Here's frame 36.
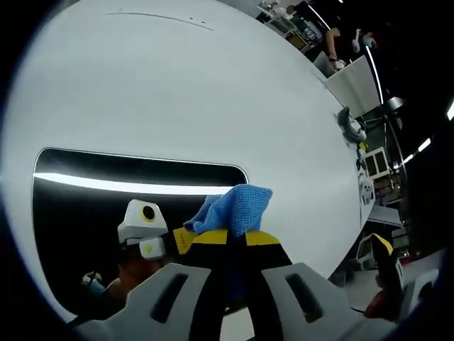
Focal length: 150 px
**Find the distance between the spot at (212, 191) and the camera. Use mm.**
138 mm

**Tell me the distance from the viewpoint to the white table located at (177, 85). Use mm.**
155 mm

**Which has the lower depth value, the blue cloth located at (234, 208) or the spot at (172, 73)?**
the blue cloth located at (234, 208)

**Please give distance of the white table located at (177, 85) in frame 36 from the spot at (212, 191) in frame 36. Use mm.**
133 mm

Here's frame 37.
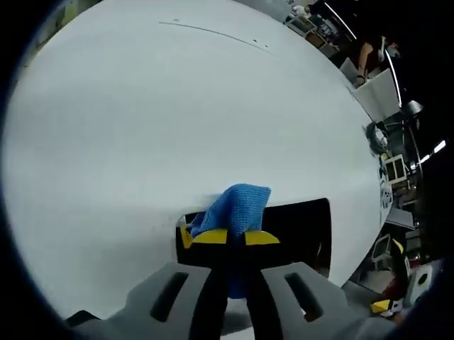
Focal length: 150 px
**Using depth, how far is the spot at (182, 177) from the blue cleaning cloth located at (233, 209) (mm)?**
56 mm

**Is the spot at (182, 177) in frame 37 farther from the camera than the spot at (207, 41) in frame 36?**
no

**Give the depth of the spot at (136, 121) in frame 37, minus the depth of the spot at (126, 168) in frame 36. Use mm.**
24 mm

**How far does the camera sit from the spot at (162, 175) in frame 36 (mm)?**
118 mm

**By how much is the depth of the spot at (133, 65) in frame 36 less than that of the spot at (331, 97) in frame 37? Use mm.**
264 mm

